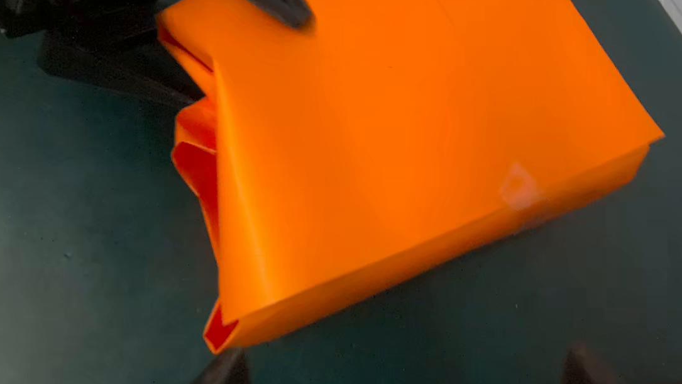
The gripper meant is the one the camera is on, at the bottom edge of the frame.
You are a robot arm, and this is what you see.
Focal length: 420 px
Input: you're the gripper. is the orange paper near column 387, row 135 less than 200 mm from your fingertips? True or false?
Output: True
